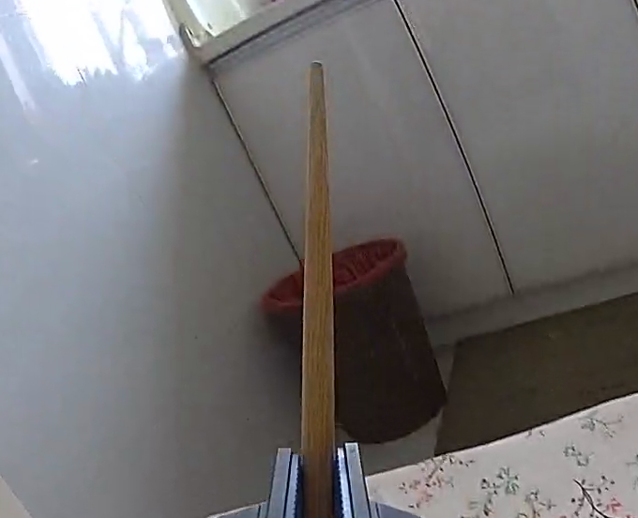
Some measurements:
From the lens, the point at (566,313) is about 42.4 in away.
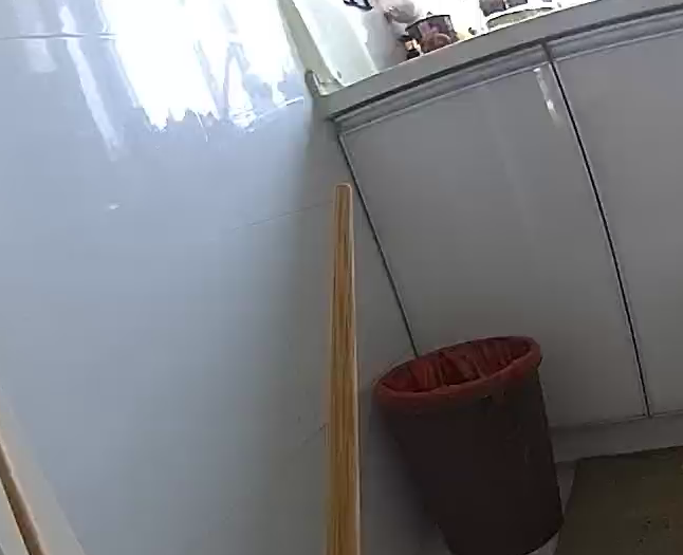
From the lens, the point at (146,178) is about 29.1 in away.
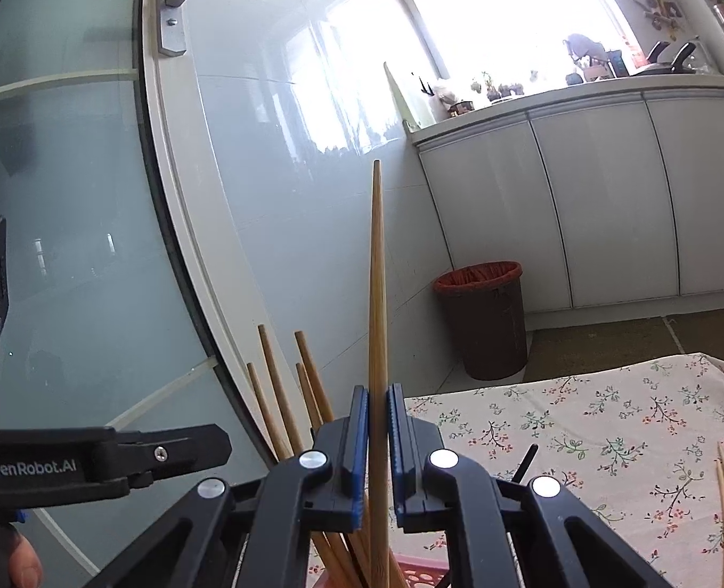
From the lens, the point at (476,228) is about 40.4 in away.
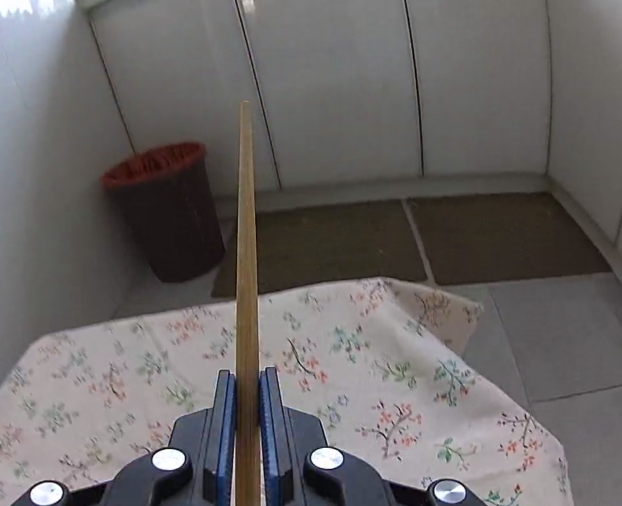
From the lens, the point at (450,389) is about 12.3 in away.
